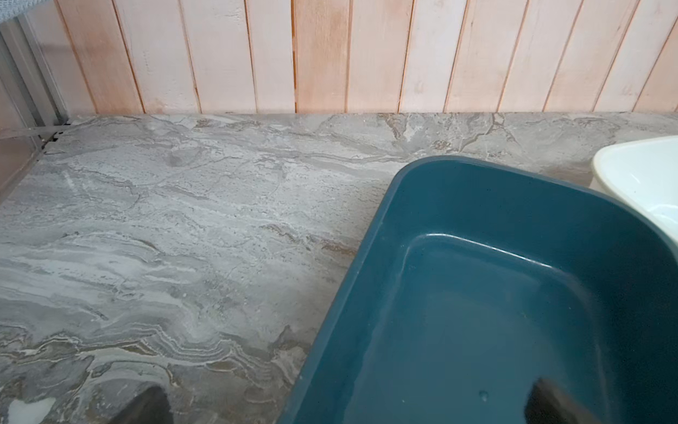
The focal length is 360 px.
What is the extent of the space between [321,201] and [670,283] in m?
0.232

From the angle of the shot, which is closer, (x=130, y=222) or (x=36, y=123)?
(x=130, y=222)

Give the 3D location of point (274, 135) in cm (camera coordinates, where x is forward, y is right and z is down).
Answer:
(39.2, -6.9, -7.7)

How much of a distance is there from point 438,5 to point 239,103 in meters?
0.265

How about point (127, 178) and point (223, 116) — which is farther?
point (223, 116)

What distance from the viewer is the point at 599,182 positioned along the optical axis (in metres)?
0.244

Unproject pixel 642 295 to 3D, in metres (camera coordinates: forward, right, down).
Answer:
(0.205, 0.172, 0.043)

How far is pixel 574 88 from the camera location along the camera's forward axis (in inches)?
19.40

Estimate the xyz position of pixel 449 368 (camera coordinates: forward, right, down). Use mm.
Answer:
(211, 64, 83)

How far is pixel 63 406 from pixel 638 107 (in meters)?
0.707

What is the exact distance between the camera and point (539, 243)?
0.852 ft

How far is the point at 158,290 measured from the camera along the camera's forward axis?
0.815 ft

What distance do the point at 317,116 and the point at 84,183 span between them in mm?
236

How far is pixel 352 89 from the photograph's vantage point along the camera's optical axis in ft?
1.522

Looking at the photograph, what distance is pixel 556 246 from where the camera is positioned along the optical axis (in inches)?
10.00

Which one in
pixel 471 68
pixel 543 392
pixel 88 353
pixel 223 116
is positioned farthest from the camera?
pixel 471 68

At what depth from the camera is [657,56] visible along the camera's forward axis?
0.476 meters

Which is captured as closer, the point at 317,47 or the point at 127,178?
the point at 127,178

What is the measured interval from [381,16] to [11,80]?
406 mm

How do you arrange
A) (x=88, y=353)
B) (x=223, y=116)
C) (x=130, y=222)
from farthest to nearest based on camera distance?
(x=223, y=116)
(x=130, y=222)
(x=88, y=353)

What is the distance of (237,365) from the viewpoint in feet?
0.697

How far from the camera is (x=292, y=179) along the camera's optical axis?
338 millimetres

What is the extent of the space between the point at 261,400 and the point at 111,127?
0.331 m
